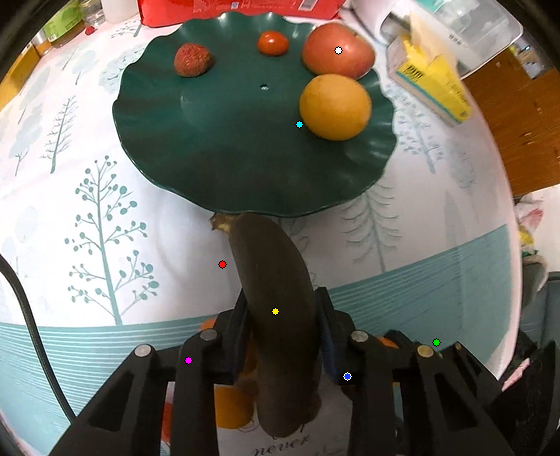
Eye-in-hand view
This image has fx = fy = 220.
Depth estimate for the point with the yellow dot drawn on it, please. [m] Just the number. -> 0.089
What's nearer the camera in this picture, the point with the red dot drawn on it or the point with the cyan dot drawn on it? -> point with the red dot drawn on it
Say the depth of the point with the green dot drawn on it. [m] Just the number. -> 0.176
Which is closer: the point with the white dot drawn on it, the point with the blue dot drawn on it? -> point with the blue dot drawn on it
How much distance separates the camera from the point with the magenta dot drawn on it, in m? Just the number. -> 0.061
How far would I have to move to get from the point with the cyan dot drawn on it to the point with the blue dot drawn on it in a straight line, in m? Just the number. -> 0.170
